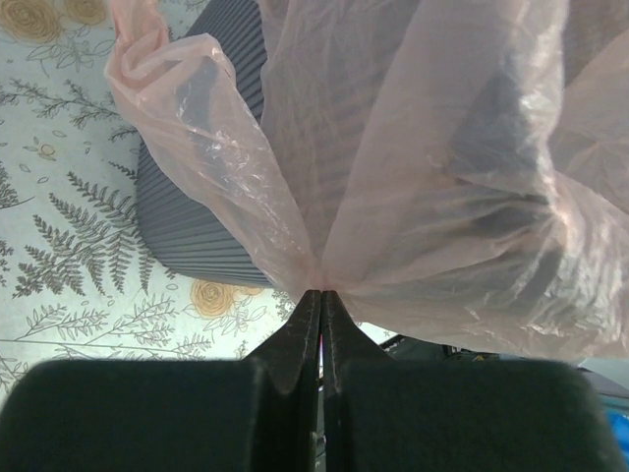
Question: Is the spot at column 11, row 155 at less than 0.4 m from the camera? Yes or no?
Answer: Yes.

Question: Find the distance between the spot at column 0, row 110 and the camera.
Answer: About 0.277 m.

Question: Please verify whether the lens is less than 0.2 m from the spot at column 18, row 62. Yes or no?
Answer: No.

